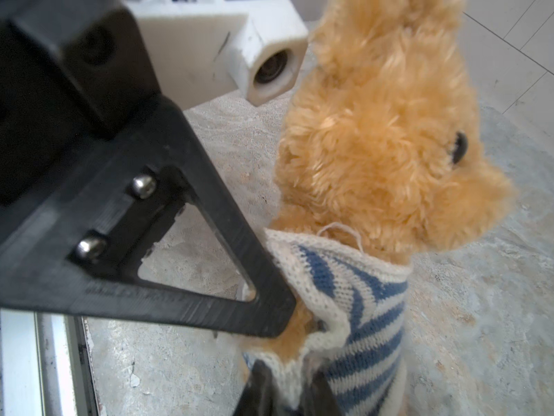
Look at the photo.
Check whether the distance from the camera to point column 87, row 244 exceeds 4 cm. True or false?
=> true
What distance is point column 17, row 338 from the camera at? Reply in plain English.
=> The range from the camera to point column 17, row 338 is 17.5 cm.
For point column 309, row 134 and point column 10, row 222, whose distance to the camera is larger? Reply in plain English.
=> Of point column 309, row 134 and point column 10, row 222, the more remote from the camera is point column 309, row 134.
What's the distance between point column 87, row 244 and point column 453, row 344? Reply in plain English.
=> The actual distance between point column 87, row 244 and point column 453, row 344 is close to 29.6 cm.
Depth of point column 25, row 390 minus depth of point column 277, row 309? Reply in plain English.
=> Relative to point column 277, row 309, point column 25, row 390 is further back by 7.8 cm.
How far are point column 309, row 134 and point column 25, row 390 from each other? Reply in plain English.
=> The distance from point column 309, row 134 to point column 25, row 390 is 24.9 cm.
